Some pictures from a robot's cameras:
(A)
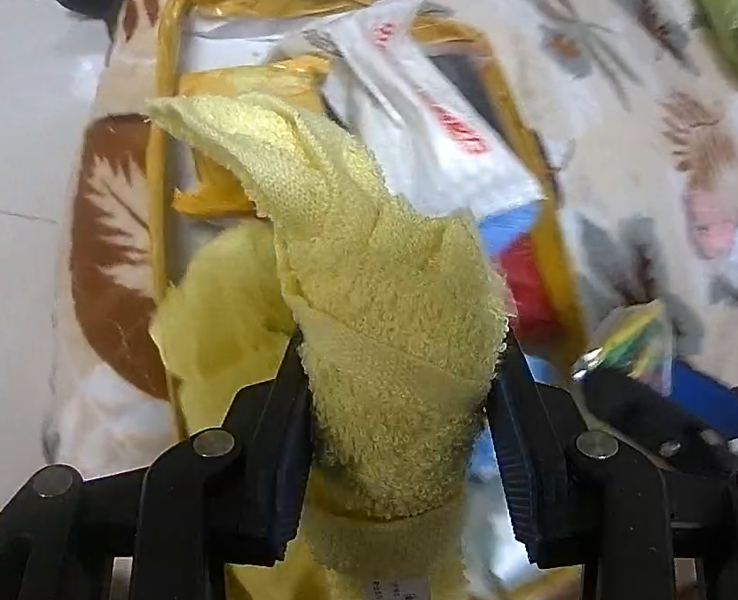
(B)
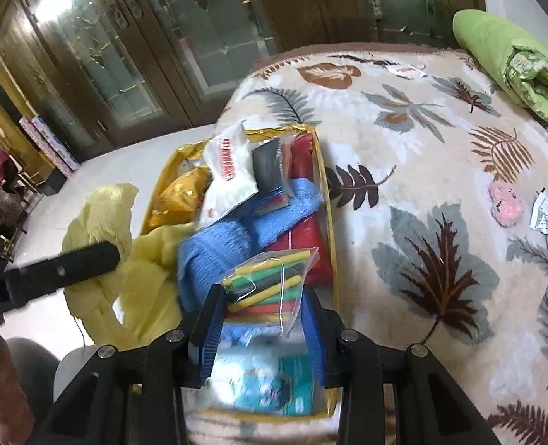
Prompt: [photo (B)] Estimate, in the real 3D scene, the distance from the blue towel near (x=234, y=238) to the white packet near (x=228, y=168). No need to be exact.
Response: Looks like 64 mm.

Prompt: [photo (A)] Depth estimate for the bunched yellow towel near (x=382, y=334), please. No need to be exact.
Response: 97 mm, roughly.

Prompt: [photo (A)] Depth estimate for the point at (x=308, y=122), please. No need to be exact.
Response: 110 mm.

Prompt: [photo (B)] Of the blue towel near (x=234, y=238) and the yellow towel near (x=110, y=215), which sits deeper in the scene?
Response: Probably the blue towel.

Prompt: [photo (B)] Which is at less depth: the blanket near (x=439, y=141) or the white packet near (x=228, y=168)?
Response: Going with the white packet.

